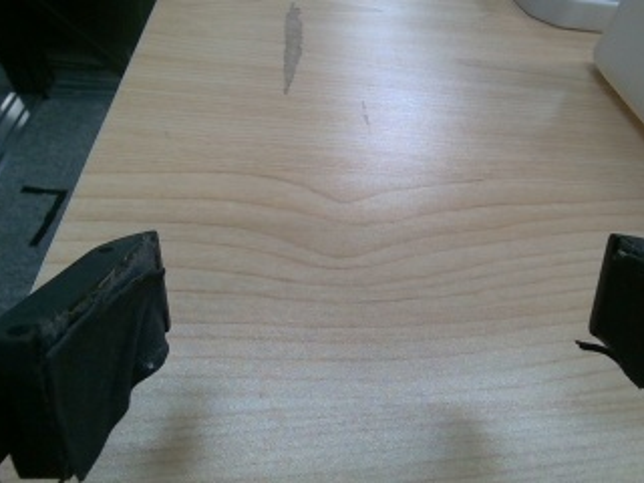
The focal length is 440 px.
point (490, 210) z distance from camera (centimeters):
19
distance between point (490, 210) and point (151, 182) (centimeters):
14
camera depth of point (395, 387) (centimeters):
13
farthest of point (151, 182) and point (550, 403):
point (151, 182)
